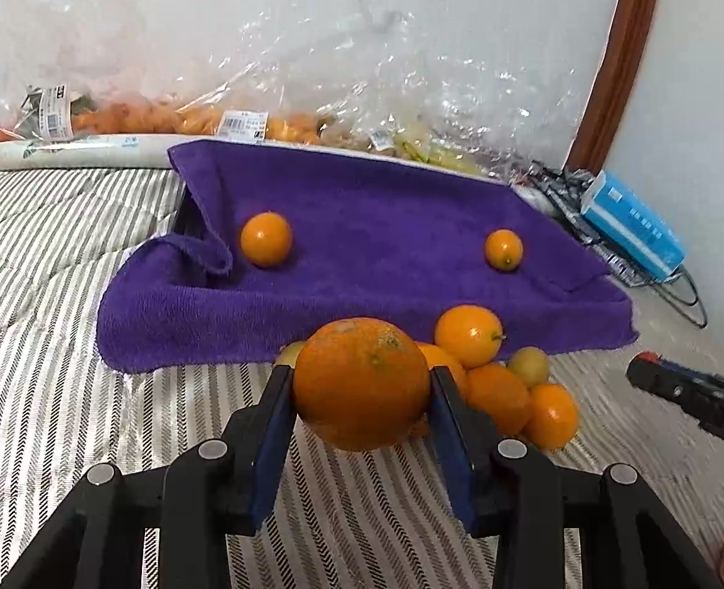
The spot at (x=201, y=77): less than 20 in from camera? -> Yep
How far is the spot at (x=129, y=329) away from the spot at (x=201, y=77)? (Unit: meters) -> roughly 0.354 m
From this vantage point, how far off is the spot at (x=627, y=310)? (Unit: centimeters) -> 25.9 cm or so.
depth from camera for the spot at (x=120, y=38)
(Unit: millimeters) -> It's 258 mm away.
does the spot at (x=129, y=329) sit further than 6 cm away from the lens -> Yep
